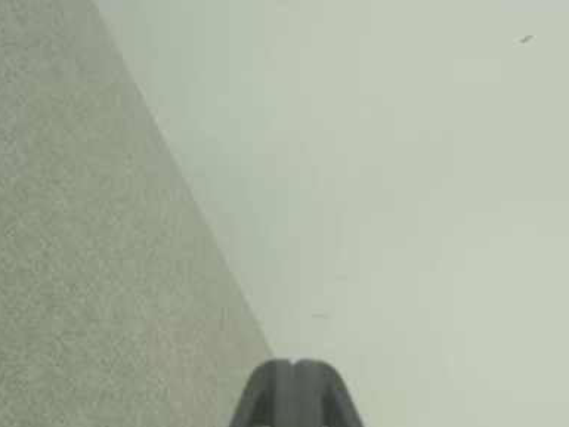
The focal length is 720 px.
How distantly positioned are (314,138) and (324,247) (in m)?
0.099

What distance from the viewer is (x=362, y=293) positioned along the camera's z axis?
67.5 cm

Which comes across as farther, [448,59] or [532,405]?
[532,405]

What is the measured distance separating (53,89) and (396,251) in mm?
388

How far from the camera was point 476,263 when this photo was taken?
664 mm

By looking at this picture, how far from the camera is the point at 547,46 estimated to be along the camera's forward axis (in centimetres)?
60.2

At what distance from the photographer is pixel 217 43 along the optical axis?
0.605 meters

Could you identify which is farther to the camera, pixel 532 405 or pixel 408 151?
pixel 532 405

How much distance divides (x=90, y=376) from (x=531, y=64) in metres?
0.466

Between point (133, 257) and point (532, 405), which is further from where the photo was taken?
point (532, 405)

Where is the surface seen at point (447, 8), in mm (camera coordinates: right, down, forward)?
(125, -155, 595)

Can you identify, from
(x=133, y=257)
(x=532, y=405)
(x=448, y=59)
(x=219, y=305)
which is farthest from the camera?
(x=532, y=405)

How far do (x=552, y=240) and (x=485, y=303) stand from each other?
81 millimetres

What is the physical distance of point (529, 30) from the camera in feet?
1.965

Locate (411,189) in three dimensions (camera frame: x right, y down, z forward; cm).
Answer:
(11.1, -1.9, 64.1)

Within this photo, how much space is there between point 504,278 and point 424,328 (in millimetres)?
87

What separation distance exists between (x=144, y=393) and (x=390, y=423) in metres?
0.469

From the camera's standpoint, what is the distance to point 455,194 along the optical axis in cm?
64.3

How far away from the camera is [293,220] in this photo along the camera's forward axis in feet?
2.144

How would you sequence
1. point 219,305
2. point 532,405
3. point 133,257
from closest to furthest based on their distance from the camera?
point 133,257 → point 219,305 → point 532,405

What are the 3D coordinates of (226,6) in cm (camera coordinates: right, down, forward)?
(-4.5, -15.8, 59.7)

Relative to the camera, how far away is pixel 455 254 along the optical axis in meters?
0.661

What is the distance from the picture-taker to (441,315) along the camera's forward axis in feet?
2.238
